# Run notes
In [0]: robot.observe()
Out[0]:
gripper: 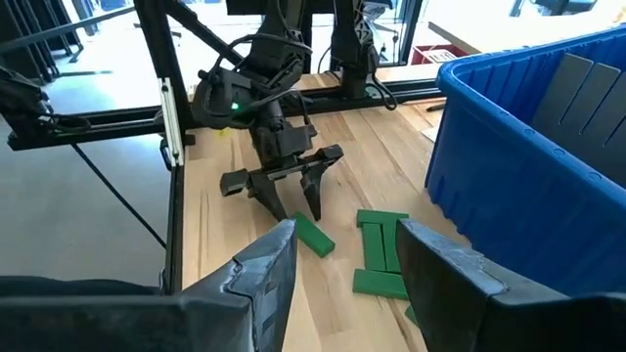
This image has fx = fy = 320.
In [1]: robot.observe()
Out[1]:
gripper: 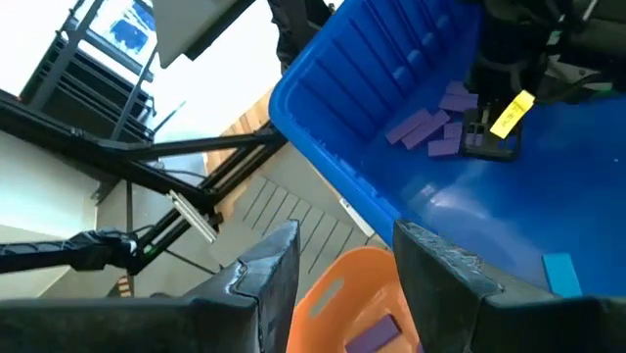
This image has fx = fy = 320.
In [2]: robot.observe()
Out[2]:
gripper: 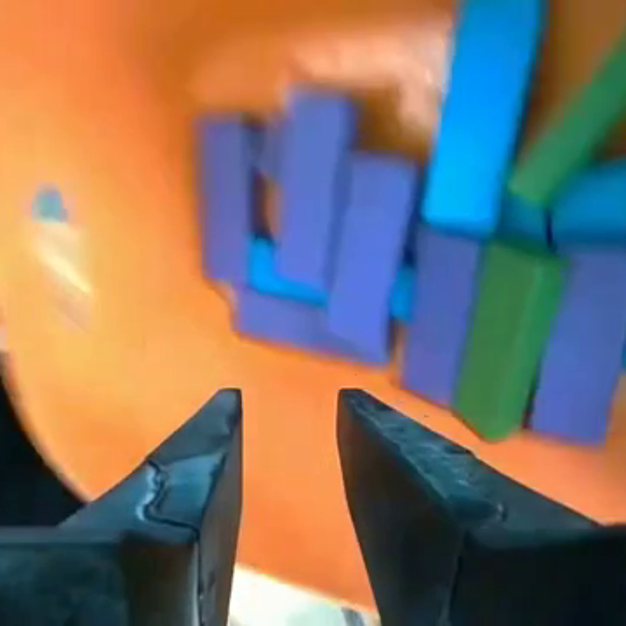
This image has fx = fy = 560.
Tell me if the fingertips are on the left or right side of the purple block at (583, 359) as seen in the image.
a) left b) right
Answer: a
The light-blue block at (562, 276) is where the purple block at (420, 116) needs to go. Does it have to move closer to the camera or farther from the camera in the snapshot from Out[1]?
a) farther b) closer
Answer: b
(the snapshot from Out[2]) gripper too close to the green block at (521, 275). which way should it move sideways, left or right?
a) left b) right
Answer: a
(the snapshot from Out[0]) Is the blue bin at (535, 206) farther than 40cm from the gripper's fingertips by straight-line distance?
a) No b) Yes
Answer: a
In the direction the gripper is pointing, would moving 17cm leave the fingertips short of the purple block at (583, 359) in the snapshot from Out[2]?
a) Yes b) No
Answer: b
